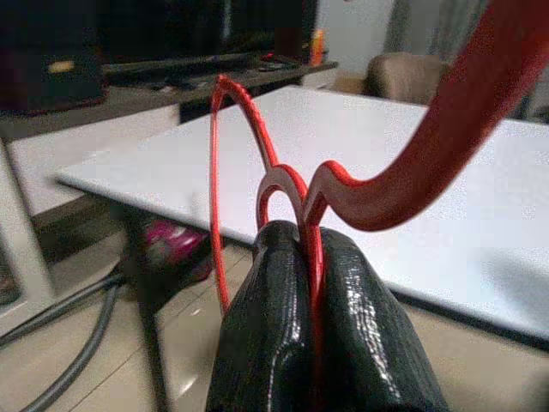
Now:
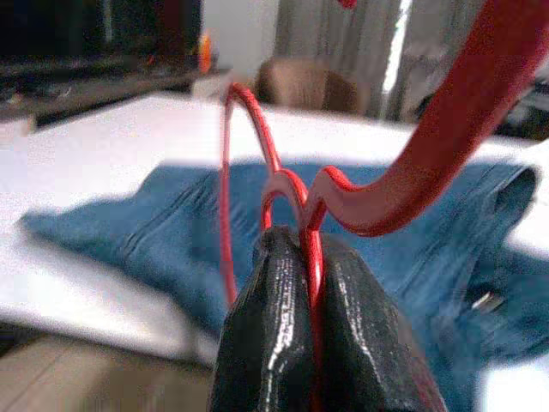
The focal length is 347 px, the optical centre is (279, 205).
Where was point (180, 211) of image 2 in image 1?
hidden
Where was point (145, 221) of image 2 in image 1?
hidden
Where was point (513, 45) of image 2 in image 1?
on the gripper
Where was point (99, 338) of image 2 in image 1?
hidden
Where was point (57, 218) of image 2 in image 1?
hidden
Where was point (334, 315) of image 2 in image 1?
on the gripper
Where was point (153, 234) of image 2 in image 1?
hidden
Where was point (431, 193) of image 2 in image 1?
on the gripper
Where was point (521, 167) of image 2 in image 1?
out of view
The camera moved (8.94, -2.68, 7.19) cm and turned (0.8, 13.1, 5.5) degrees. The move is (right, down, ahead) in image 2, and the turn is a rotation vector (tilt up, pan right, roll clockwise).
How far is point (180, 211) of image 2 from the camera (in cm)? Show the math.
Same point in image 1: hidden, so can't triangulate
Depth by eye ≈ 27.9 cm
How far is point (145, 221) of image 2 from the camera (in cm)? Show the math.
Same point in image 1: hidden, so can't triangulate
Depth by eye ≈ 26.7 cm
